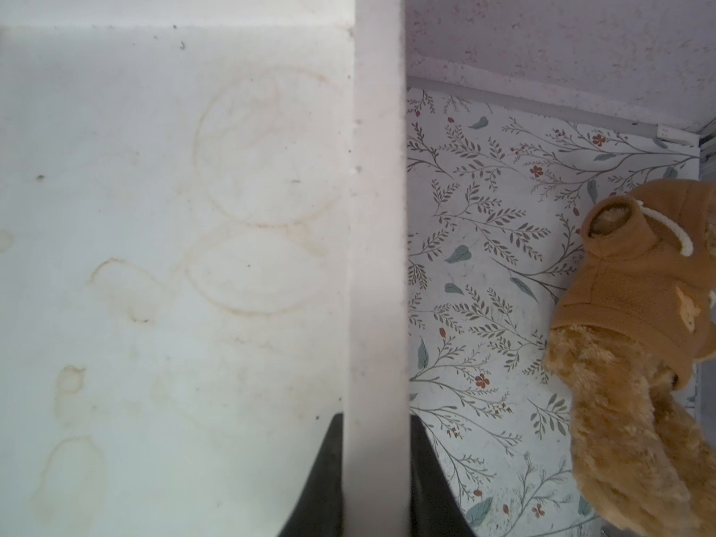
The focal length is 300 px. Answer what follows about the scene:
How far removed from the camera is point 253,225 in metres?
0.109

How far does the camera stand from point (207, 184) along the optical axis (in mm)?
113

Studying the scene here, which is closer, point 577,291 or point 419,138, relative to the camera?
point 577,291

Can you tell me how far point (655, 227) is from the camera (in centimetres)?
25.7

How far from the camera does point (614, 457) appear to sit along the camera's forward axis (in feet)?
0.671

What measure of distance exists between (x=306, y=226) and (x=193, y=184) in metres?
0.045

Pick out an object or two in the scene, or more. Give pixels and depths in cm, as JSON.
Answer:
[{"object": "brown teddy", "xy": [647, 326], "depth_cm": 23.4}]

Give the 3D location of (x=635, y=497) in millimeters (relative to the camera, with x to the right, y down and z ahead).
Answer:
(186, 143, 192)

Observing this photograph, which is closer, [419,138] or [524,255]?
[524,255]

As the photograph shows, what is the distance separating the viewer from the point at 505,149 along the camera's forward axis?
1.213 ft

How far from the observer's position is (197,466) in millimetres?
100

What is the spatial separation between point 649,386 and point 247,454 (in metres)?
0.330

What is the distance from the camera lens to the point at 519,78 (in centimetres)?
38.4

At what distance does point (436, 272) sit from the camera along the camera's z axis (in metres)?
0.350

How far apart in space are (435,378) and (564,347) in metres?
0.132

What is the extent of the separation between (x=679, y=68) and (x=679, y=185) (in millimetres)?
154

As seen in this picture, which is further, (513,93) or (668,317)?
(513,93)

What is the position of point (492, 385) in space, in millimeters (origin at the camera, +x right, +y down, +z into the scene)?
(149, 119, 324)
